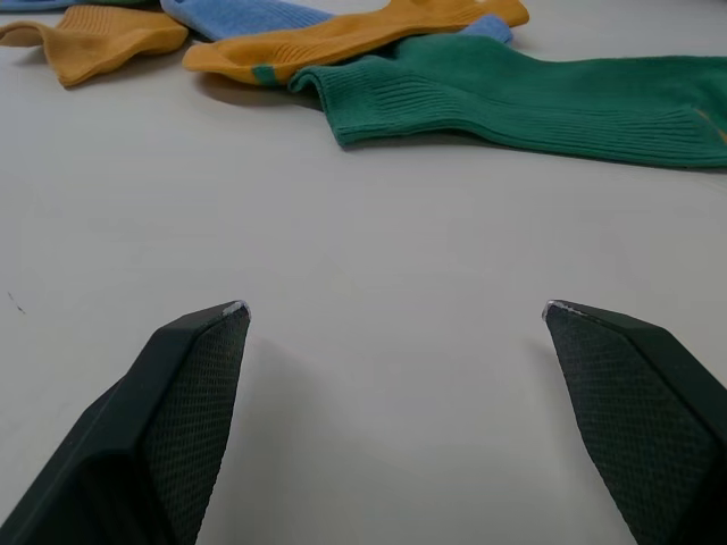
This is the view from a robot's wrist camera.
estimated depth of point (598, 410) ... 8.3 centimeters
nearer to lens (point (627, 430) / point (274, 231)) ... Point (627, 430)
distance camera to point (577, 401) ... 9.3 centimeters
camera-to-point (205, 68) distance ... 20.9 centimeters
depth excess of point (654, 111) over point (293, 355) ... 8.3 centimeters
